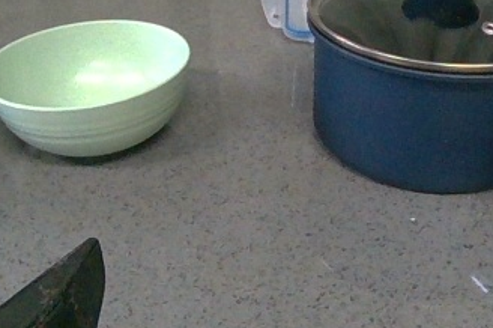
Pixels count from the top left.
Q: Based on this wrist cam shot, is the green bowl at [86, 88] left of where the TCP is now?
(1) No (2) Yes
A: (2) Yes
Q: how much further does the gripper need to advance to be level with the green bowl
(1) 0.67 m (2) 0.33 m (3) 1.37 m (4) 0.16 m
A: (2) 0.33 m
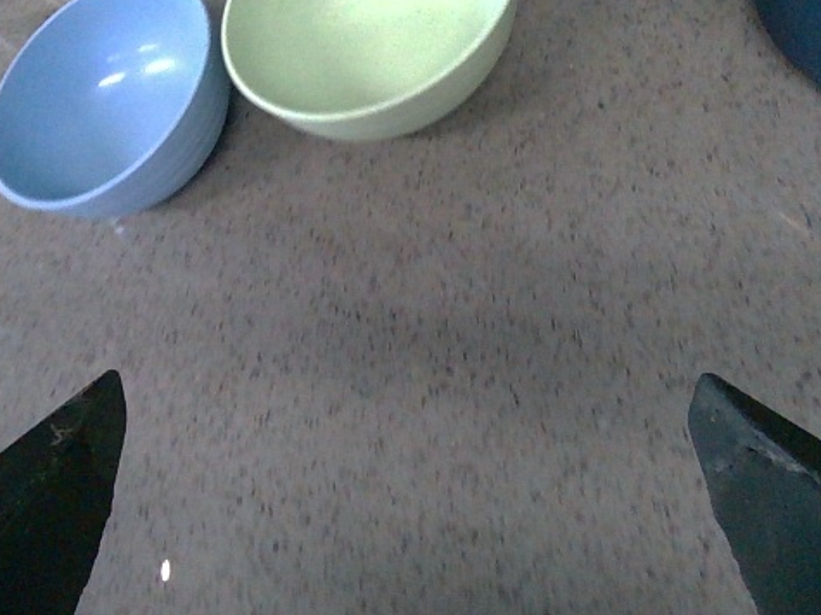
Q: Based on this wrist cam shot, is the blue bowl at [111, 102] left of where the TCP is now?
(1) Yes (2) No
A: (1) Yes
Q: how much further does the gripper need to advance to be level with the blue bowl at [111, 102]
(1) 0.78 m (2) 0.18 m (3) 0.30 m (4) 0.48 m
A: (3) 0.30 m
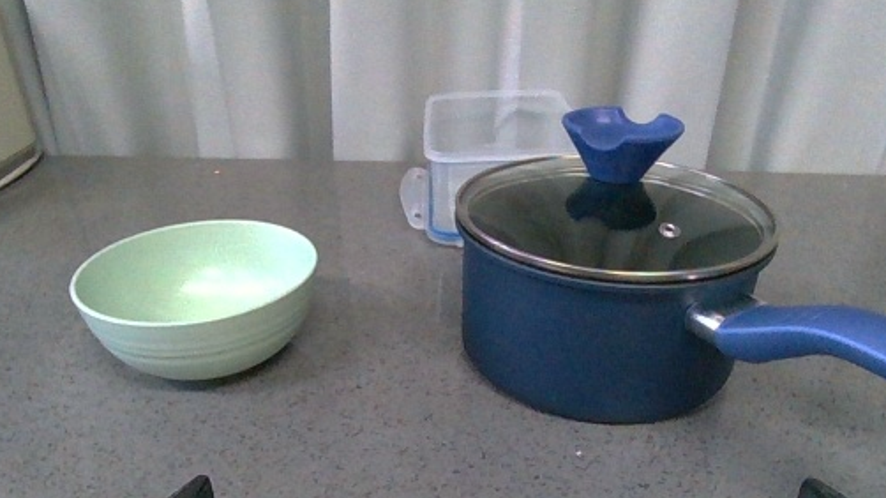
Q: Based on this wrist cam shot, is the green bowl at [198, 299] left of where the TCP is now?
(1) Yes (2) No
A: (1) Yes
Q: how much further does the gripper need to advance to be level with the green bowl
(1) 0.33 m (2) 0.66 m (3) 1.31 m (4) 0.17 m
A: (1) 0.33 m
